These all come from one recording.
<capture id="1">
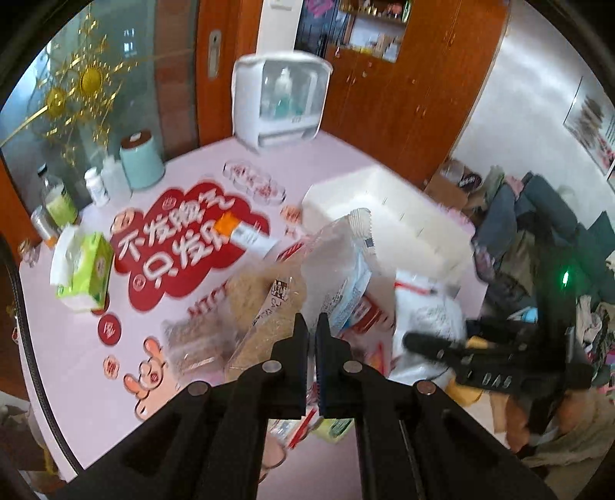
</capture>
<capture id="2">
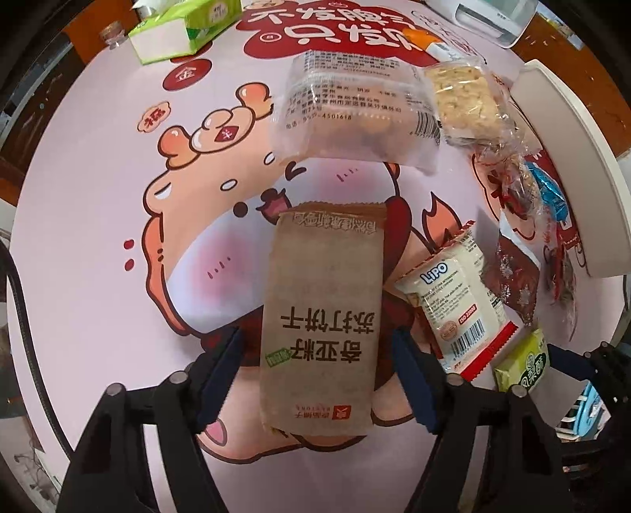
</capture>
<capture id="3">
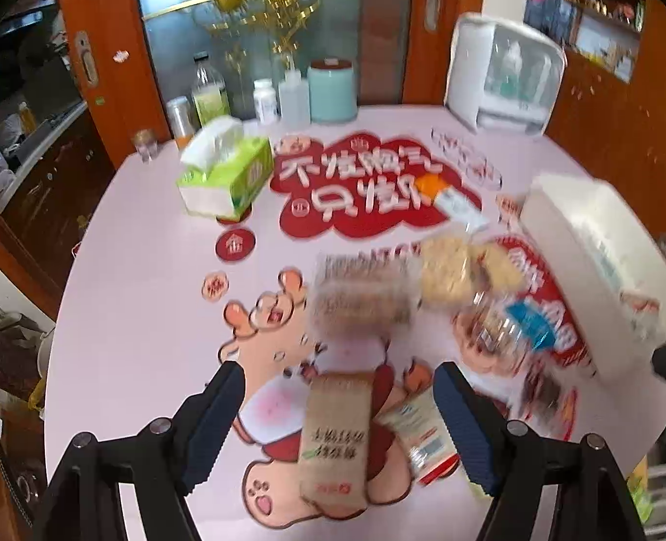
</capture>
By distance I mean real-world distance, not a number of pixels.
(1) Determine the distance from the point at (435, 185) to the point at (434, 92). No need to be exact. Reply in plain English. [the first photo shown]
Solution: Close to 0.8 m.
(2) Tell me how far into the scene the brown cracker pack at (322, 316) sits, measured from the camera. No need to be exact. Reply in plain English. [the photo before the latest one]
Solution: Somewhere near 0.1 m.
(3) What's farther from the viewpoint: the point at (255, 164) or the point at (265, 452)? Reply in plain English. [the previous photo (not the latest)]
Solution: The more distant is the point at (255, 164).
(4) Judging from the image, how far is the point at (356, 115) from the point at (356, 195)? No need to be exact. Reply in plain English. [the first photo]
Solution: Approximately 1.8 m.
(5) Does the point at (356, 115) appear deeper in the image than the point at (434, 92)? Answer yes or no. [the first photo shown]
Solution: Yes.
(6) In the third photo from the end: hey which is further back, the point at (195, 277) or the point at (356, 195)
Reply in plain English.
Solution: The point at (356, 195) lies farther out.
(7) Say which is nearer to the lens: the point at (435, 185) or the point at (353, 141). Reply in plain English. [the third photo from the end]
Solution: the point at (435, 185)
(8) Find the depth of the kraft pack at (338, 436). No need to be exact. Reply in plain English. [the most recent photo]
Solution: The kraft pack at (338, 436) sits about 0.2 m away.
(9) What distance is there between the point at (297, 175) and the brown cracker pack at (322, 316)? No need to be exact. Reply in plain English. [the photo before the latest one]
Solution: My estimate is 0.1 m.
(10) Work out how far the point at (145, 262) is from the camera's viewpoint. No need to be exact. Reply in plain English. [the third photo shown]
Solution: It's 0.4 m away.
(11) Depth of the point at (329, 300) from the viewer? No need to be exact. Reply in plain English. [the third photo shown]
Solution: The depth is 0.3 m.
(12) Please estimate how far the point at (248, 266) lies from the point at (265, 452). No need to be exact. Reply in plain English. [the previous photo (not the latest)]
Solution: Looks like 0.1 m.
